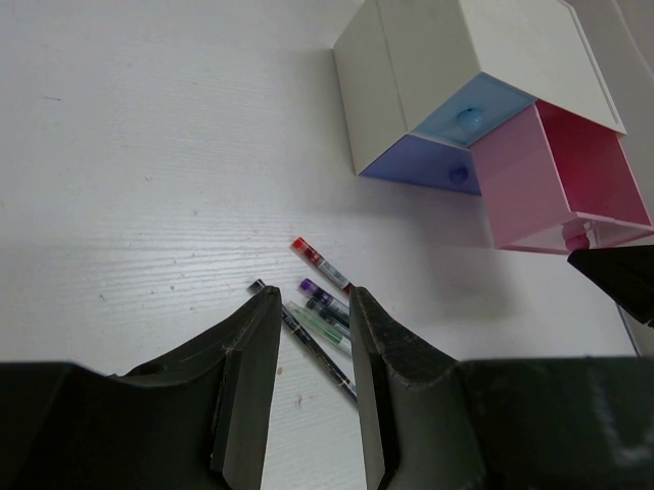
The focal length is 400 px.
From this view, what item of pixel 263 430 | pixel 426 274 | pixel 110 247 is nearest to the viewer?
pixel 263 430

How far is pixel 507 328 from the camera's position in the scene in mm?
452

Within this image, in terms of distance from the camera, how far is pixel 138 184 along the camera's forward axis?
290mm

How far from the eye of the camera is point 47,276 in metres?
0.242

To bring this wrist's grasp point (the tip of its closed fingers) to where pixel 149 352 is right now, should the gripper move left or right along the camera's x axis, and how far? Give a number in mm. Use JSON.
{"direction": "left", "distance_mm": 110}

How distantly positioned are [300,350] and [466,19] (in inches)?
10.98

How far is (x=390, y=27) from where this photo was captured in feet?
1.201

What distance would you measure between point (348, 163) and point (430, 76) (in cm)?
12.0

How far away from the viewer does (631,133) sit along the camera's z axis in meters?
0.636

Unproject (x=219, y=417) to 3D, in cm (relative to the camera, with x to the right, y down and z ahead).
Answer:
(-1.9, 2.9, 6.9)

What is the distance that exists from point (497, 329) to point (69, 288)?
40.3 cm

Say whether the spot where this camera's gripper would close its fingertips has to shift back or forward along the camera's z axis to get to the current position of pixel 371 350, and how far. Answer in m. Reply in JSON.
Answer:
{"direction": "back", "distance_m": 0.064}

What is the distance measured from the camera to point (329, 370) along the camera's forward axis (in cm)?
31.3

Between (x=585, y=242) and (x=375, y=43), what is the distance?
0.266 m

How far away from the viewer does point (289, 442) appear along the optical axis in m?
0.284

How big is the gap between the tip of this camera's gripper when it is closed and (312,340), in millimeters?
172

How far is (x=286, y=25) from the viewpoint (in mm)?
431

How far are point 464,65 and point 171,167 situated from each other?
9.18 inches

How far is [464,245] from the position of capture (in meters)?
0.461

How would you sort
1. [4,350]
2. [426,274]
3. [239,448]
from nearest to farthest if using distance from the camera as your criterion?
1. [239,448]
2. [4,350]
3. [426,274]

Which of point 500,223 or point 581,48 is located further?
point 581,48

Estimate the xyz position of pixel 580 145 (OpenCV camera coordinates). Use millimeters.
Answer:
(272, -114, 429)

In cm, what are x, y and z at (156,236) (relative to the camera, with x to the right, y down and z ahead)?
(-12.3, -1.0, 28.4)

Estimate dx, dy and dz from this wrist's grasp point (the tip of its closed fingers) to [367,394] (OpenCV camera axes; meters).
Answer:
(0.014, 0.016, -0.060)

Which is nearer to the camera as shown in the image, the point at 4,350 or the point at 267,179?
the point at 4,350

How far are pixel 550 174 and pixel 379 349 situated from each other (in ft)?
0.964

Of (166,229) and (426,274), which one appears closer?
(166,229)
